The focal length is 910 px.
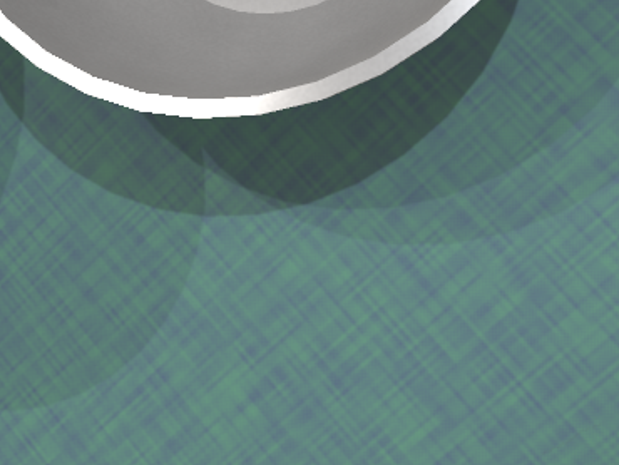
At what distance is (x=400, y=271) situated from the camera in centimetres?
18.4

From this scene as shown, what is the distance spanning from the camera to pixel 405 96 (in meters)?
0.185

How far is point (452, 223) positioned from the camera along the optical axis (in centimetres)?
18.2

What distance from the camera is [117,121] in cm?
19.6

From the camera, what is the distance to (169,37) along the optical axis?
0.179 metres
